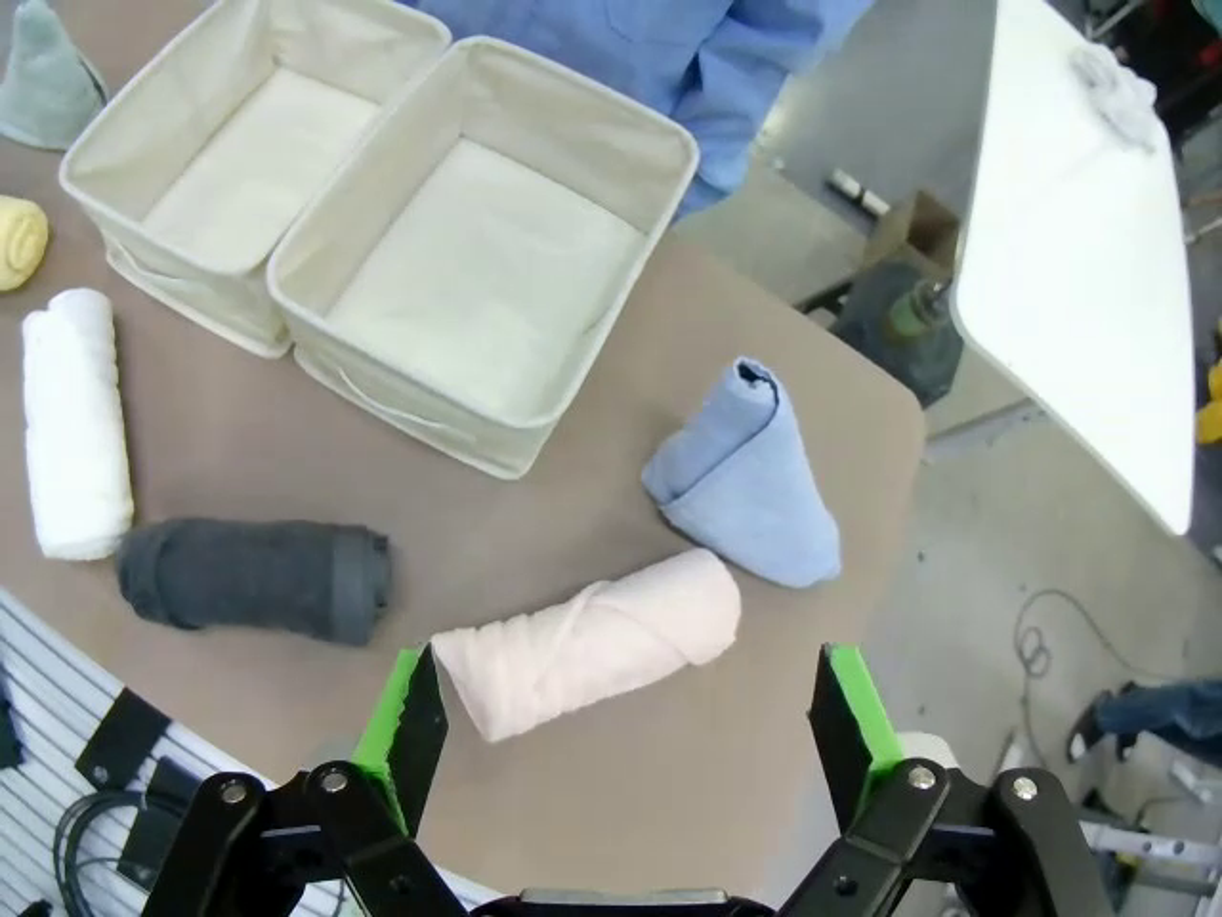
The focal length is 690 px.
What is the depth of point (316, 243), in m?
0.444
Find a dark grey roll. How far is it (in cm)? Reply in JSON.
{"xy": [308, 577], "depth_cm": 42.5}
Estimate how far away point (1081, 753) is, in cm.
184.5
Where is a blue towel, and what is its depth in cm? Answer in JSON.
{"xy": [732, 482], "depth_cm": 47.7}
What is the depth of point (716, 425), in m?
0.447
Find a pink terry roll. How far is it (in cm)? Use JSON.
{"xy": [524, 669], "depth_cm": 44.8}
